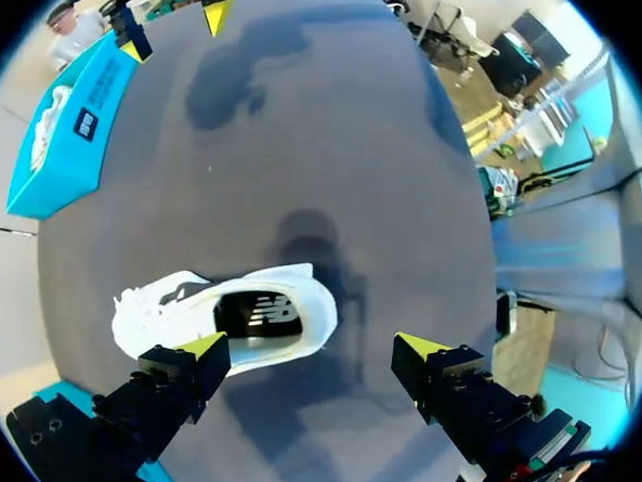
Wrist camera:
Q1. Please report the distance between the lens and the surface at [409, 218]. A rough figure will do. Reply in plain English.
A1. Close to 280 millimetres.

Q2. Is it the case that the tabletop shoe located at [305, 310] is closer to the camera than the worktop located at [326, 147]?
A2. yes

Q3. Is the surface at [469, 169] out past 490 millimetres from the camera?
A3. no

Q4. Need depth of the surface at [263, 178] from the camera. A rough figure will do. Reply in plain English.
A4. That's 272 millimetres.

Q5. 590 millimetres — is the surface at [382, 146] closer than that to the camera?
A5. yes

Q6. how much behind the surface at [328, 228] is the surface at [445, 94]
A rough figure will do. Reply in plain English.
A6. Around 41 millimetres, I think.

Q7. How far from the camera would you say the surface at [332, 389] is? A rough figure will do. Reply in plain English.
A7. Depth: 249 millimetres.

